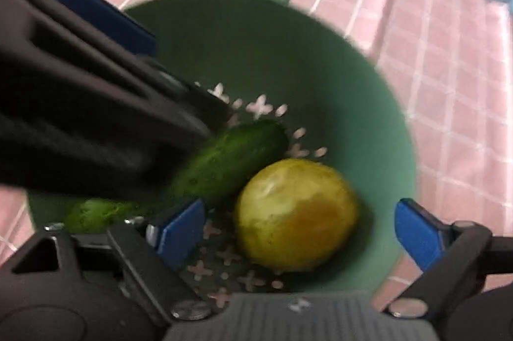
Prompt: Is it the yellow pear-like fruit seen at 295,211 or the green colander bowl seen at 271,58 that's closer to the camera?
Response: The yellow pear-like fruit.

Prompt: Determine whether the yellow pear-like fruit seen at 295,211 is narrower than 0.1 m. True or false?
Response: True.

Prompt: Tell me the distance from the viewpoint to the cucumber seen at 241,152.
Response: ~20.4 cm.

